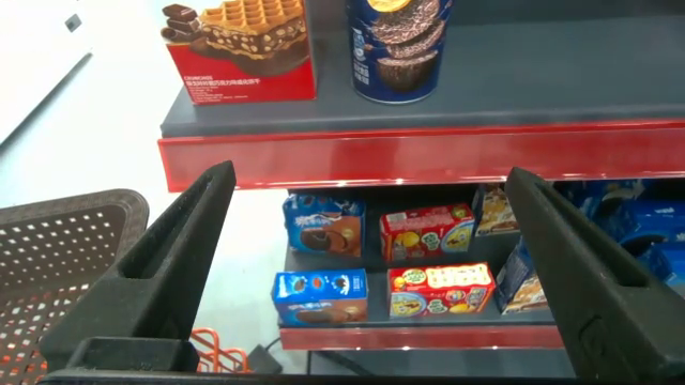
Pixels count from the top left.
Operator: Along the viewing direction, how far away is the biscuit boxes at x=437, y=290? Tell me briefly.
Robot: Around 46.0 cm.
Operator: Along the viewing direction, how far away is the brown perforated basket at x=64, y=246? Tell me briefly.
Robot: Around 27.7 cm.
Operator: Along the viewing direction, how far away is the point at x=272, y=39? Tell me briefly.
Robot: Around 21.2 cm.
Operator: Along the viewing direction, how far away is the point at x=73, y=232? Tell me briefly.
Robot: Around 26.9 cm.
Operator: Along the viewing direction, how far away is the point at x=575, y=233? Tell me briefly.
Robot: Around 9.5 cm.
Operator: Along the viewing direction, how far away is the point at x=196, y=135? Tell me briefly.
Robot: Around 23.7 cm.
